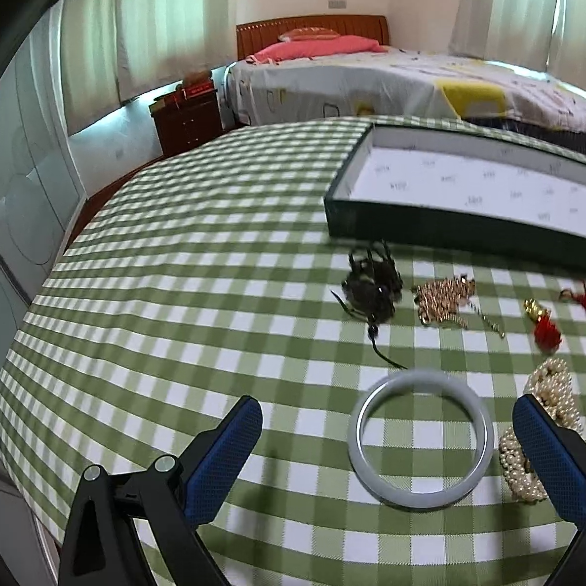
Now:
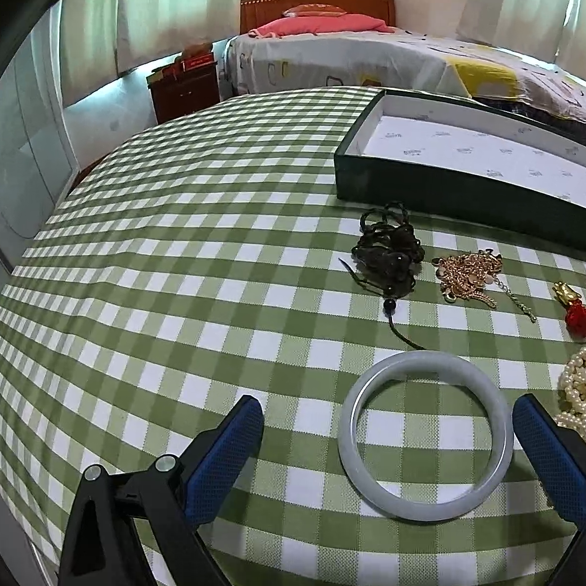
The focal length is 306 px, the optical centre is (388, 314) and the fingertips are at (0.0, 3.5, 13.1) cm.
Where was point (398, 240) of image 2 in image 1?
[380, 273]
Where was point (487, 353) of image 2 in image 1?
[457, 367]
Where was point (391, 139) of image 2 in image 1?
[379, 173]
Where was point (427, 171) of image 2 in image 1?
[408, 210]
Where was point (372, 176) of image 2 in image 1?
[359, 217]
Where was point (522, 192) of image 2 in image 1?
[497, 222]
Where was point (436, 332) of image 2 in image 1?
[412, 351]
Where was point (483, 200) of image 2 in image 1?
[460, 231]
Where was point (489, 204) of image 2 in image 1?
[466, 234]
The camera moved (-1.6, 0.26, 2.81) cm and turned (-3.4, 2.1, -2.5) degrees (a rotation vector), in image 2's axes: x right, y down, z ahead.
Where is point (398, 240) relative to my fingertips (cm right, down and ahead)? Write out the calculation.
In image 1: (380, 273)
Lens distortion: small
With the camera's turn undone = (380, 273) rotated by (3.4, -2.1, 2.5) degrees = (371, 254)
Shift in x = 371 - 398 = -27 px
Pixels from centre = 371 - 388 = -17 px
Depth = (focal length × move right - pixels from centre × move ahead) / shift = (306 × (-1.6) - (-17) × 2.81) / (-27) = (-489.6 - (-47.77)) / (-27) = -441.83 / (-27) = 16.4 cm
Right of the camera = (x - centre x) × depth / focal length = (398 - 388) × 16.4 / 306 = 0.5 cm
Down from the camera = (y - centre y) × depth / focal length = (240 - 314) × 16.4 / 306 = -4.0 cm
Offset = (right, down, depth) - fingertips = (0.5, -4.0, 16.4) - (0.0, 3.5, 13.1) = (0.5, -7.5, 3.3) cm
Between the fingers? no
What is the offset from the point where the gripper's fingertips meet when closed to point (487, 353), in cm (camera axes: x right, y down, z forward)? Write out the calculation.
In image 1: (457, 367)
Lens distortion: small
With the camera's turn undone = (457, 367) rotated by (3.4, -2.1, 2.5) degrees = (443, 351)
Shift in x = 443 - 487 = -44 px
Pixels from centre = 443 - 388 = 55 px
Depth = (focal length × move right - pixels from centre × move ahead) / shift = (306 × (-1.6) - 55 × 2.81) / (-44) = (-489.6 - 154.55) / (-44) = -644.15 / (-44) = 14.6 cm
Right of the camera ≈ 4.9 cm
Down from the camera ≈ 2.0 cm
Offset = (right, down, depth) - fingertips = (4.9, 2.0, 14.6) - (0.0, 3.5, 13.1) = (4.9, -1.5, 1.5) cm
Between the fingers? no
